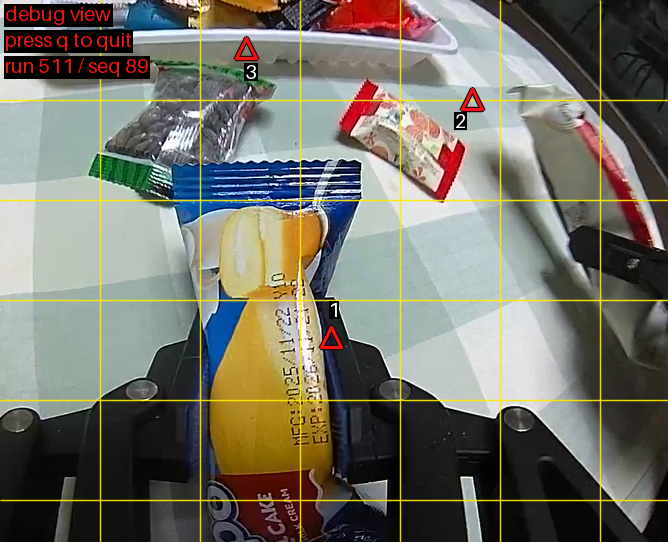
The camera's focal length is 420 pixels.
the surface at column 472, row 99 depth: 0.276 meters
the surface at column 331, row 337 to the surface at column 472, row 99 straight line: 0.246 meters
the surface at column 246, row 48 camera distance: 0.199 meters
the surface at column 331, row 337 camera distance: 0.102 meters
